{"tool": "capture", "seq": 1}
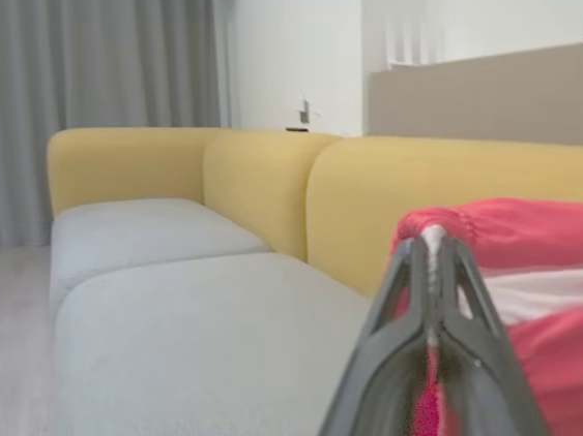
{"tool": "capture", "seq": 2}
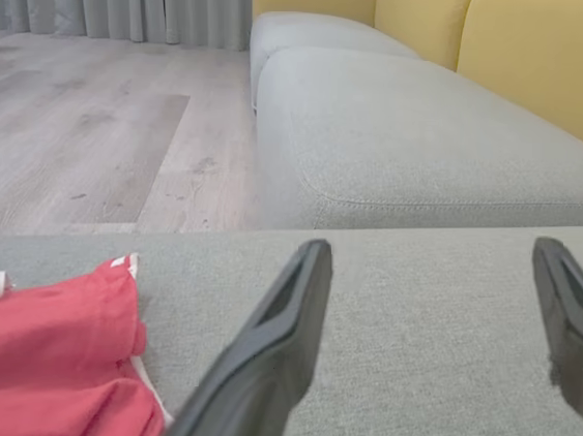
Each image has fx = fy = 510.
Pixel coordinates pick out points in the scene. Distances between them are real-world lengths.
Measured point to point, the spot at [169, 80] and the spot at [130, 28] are 1.2 m apart.
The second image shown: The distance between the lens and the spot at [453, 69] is 1.6 m.
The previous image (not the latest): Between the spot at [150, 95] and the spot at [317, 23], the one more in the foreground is the spot at [317, 23].
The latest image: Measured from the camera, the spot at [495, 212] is 0.6 m away.
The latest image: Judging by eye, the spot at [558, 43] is 1.0 m from the camera.
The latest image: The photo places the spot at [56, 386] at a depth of 0.2 m.
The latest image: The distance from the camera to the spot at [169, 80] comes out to 2.6 m.
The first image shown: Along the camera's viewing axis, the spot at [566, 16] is 1.2 m out.
